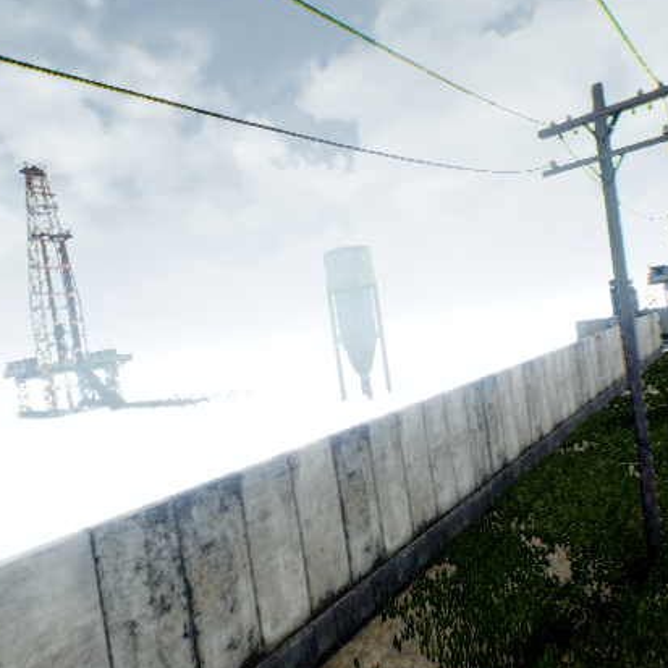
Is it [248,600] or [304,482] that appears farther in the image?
[304,482]

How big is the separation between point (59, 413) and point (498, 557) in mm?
67708

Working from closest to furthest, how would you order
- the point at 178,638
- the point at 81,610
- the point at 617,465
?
the point at 81,610, the point at 178,638, the point at 617,465

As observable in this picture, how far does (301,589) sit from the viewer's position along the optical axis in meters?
8.83

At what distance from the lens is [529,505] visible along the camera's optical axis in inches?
582

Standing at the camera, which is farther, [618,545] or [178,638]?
[618,545]

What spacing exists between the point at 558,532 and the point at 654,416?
13.0 meters

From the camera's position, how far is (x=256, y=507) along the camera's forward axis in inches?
324

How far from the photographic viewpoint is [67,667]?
5599mm

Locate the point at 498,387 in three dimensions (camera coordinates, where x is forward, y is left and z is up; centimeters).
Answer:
(1694, -510, -176)

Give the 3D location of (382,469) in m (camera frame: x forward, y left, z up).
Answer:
(11.23, -0.98, -2.98)

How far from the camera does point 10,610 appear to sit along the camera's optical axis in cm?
521

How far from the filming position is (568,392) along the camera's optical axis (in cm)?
2299

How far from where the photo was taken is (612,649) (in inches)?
328

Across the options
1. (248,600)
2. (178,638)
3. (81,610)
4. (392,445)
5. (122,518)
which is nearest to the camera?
(81,610)

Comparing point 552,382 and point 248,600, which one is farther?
point 552,382

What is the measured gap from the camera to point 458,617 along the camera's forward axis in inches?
399

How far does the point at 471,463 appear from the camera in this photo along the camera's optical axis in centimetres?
1474

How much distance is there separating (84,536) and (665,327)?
2579 inches

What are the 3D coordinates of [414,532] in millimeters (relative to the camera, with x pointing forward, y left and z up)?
(11979, -1787, -4621)

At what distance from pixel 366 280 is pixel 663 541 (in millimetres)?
33595

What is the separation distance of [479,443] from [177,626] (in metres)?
10.6

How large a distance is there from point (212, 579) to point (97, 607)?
180 centimetres
